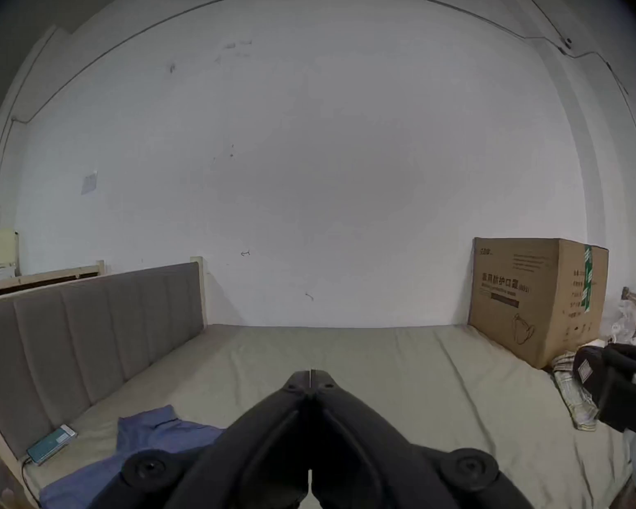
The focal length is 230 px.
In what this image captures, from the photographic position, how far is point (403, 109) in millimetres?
1122

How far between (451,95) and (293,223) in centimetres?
127.8

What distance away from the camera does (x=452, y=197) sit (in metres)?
1.131

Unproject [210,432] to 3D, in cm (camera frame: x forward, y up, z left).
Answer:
(37.5, -38.9, 23.8)

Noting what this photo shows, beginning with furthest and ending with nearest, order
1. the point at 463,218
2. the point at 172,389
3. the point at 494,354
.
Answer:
the point at 463,218 → the point at 494,354 → the point at 172,389

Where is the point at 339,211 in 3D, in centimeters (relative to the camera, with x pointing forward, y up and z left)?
(115.3, 21.7, -10.7)

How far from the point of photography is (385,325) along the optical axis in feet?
3.818

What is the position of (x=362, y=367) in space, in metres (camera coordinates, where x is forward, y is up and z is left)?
(0.737, -0.391, -0.159)

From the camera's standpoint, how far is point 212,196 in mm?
1165

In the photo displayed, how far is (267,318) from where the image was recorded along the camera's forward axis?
117.6cm

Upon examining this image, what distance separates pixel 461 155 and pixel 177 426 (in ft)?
5.496

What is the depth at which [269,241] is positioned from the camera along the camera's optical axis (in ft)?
3.826

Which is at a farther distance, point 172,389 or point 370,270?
point 370,270

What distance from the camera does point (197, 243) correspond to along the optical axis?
1.175 m

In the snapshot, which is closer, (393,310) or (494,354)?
(494,354)

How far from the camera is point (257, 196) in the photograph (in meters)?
1.160

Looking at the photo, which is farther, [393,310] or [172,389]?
[393,310]

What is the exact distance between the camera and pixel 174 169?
1.165 metres

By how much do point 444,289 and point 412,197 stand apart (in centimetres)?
52.3

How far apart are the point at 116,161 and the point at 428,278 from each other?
85.38 inches

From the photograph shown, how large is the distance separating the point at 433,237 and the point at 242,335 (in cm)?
108.9

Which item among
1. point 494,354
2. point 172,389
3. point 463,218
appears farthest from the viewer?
point 463,218

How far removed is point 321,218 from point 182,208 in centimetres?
78.5
